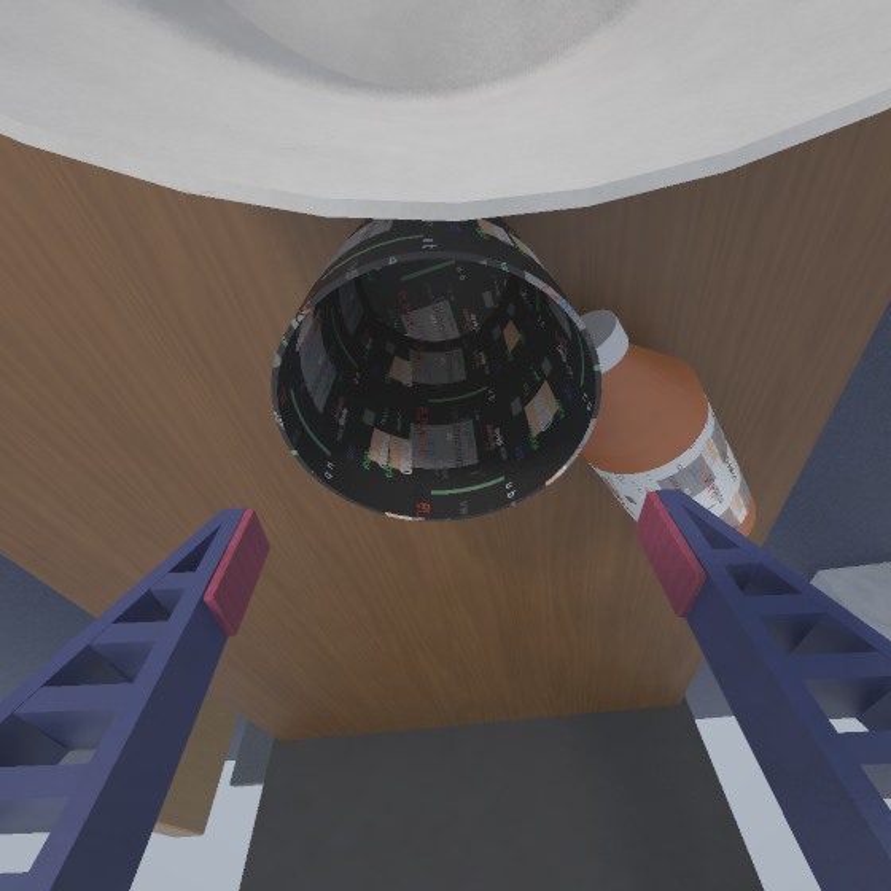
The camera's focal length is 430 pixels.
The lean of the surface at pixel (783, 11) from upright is 1 deg.
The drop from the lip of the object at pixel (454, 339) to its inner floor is 11.1 centimetres.
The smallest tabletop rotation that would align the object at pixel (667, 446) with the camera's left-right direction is 52 deg.
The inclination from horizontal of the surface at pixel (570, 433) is 89 deg.
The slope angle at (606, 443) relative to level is 45 deg.
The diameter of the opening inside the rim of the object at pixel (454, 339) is 8.5 centimetres.
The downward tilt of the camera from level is 49 deg.
